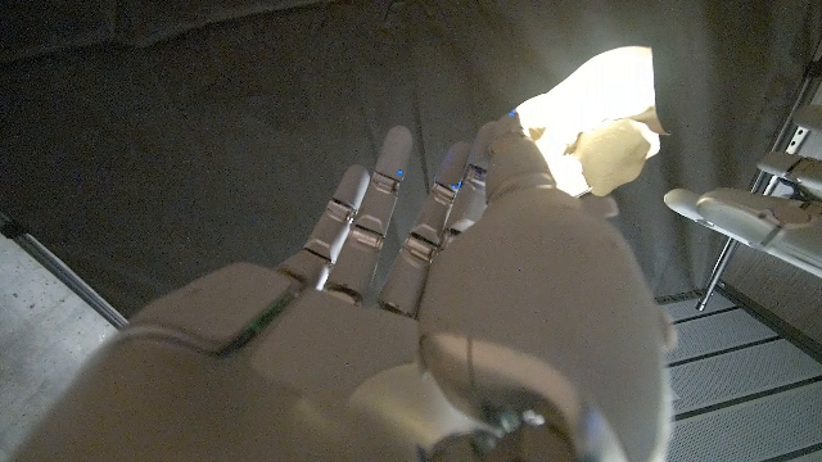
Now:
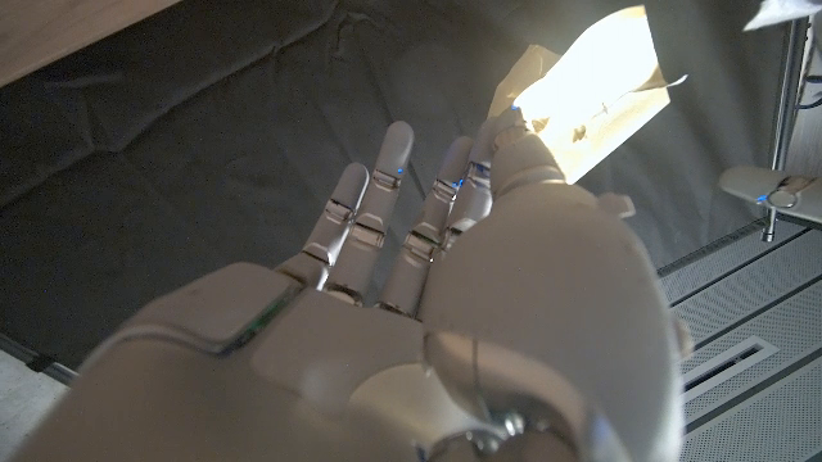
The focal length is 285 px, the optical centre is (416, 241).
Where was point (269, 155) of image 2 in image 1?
[293, 101]
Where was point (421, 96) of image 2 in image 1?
[451, 92]
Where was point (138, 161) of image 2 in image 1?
[160, 63]
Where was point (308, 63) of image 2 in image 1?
[355, 25]
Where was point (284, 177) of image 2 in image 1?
[303, 126]
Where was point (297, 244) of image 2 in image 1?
[299, 192]
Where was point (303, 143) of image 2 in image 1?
[330, 99]
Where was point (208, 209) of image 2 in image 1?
[221, 134]
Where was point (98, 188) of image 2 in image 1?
[112, 77]
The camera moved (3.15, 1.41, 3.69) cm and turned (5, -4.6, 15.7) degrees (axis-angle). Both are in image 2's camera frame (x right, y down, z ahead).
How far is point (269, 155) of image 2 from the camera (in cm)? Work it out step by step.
In image 1: (293, 101)
Lens distortion: small, but non-square pixels can throw off triangulation
Depth by eye ≈ 46.5 cm
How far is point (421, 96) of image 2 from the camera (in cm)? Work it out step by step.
In image 1: (451, 92)
Lens distortion: small, but non-square pixels can throw off triangulation
Depth by eye ≈ 48.7 cm
